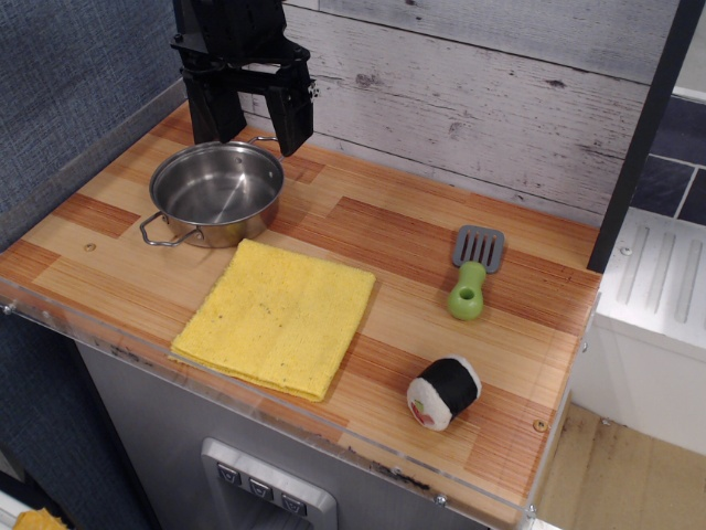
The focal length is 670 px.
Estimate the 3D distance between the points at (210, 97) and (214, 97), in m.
0.004
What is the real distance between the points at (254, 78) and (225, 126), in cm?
5.3
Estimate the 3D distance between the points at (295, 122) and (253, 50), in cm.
5.0
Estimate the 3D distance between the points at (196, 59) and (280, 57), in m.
0.076
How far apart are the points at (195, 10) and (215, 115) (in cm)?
7.4
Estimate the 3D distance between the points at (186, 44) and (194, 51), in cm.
1.3
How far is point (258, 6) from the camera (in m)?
0.392
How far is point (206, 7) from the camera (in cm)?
37.7
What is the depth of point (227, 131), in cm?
45.4
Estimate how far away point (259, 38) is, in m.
0.399
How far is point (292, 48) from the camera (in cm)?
38.8
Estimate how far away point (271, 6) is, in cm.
40.1
